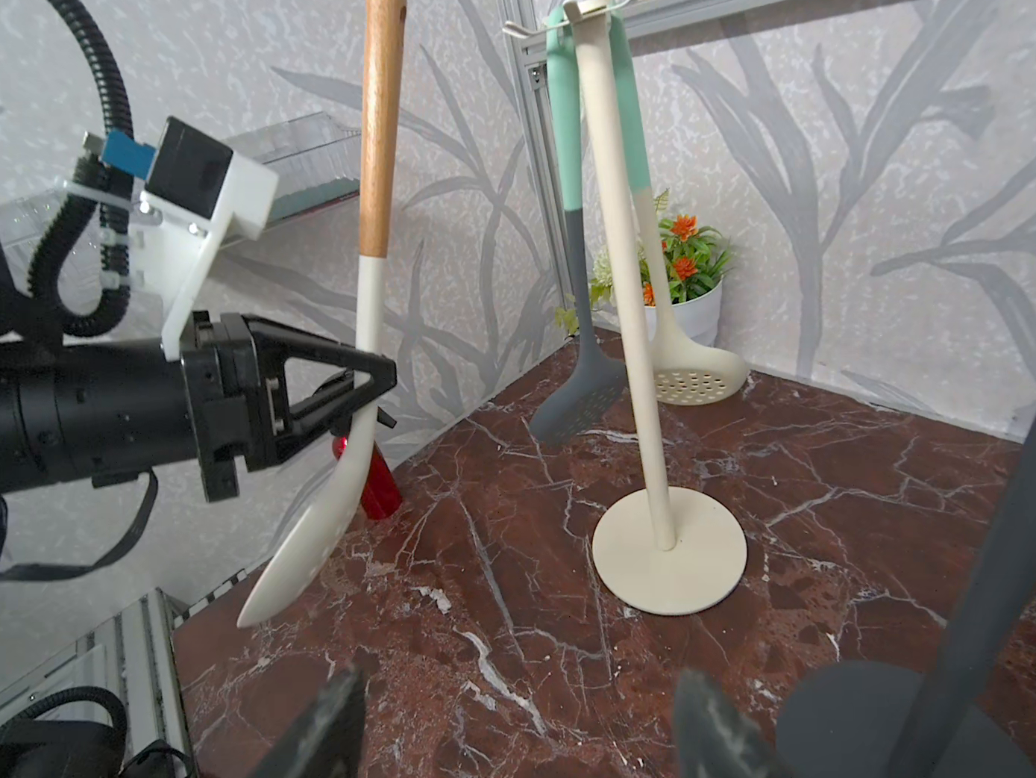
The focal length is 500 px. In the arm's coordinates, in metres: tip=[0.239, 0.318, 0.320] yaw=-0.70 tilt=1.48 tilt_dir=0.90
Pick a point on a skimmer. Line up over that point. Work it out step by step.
Skimmer: at (377, 147)
Going straight down, the gripper lands: below the image
Offset right in the image ≈ -0.055 m
Offset up in the image ≈ 0.230 m
Image right, in the arm's axes = (cos(yaw), sin(yaw)) = (cos(-0.70), sin(-0.70)) = (0.765, -0.644)
Image up, in the arm's axes = (-sin(yaw), cos(yaw)) = (0.644, 0.765)
Move = offset right × image right + offset up × image up = -0.055 × (0.765, -0.644) + 0.230 × (0.644, 0.765) = (0.106, 0.211) m
Target = tip + move = (0.239, 0.318) + (0.106, 0.211) = (0.345, 0.529) m
Distance to move = √(0.106² + 0.211²) = 0.236 m
Lined up already (within 0.02 m)? 0.236 ≥ 0.02, so no
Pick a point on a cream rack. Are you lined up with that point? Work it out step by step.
Cream rack: at (628, 263)
Going straight down, the gripper lands: below the image
Offset right in the image ≈ 0.067 m
Offset up in the image ≈ 0.277 m
Image right, in the arm's axes = (cos(yaw), sin(yaw)) = (cos(-0.70), sin(-0.70)) = (0.765, -0.644)
Image up, in the arm's axes = (-sin(yaw), cos(yaw)) = (0.644, 0.765)
Move = offset right × image right + offset up × image up = 0.067 × (0.765, -0.644) + 0.277 × (0.644, 0.765) = (0.230, 0.169) m
Target = tip + move = (0.239, 0.318) + (0.230, 0.169) = (0.469, 0.487) m
Distance to move = √(0.230² + 0.169²) = 0.285 m
Lined up (within 0.02 m)? 0.285 ≥ 0.02, so no
